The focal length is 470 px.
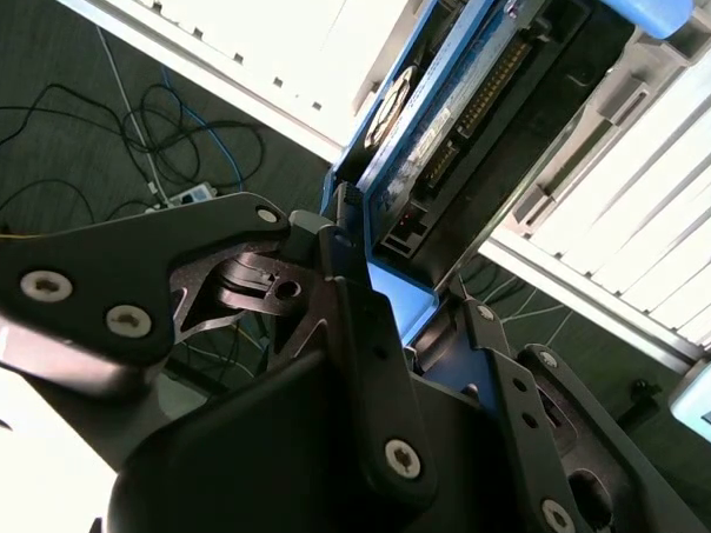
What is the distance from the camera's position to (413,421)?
7.5 cm

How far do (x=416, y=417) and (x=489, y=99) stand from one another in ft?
0.29

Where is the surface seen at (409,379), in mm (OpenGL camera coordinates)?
(9, -20, -82)

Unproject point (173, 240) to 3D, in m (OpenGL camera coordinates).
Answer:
(-0.034, 0.005, -0.086)

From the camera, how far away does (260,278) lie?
11.0 centimetres

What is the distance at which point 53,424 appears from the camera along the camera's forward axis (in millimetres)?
61

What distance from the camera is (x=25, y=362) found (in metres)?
0.06

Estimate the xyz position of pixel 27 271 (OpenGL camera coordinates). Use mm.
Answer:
(-47, -1, -65)

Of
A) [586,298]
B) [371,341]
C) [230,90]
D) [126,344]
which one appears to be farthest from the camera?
[586,298]

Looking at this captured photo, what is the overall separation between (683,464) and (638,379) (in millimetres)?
469

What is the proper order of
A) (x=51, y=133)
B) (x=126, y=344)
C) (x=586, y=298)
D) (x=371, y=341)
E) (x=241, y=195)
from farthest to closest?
(x=51, y=133) > (x=586, y=298) > (x=241, y=195) > (x=371, y=341) > (x=126, y=344)

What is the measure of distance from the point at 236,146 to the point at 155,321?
1.34 metres

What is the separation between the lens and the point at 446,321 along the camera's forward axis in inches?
5.25

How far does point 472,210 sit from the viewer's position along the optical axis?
0.13 m

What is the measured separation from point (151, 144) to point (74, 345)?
1443 mm

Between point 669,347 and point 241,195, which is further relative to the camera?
point 669,347

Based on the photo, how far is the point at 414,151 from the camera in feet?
0.47

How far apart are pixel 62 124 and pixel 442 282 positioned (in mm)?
1533

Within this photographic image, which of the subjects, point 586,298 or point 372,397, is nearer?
point 372,397

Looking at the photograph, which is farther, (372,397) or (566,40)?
(566,40)

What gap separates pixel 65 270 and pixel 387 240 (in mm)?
87

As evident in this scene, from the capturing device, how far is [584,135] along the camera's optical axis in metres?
0.40

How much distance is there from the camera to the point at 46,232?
150.7 cm
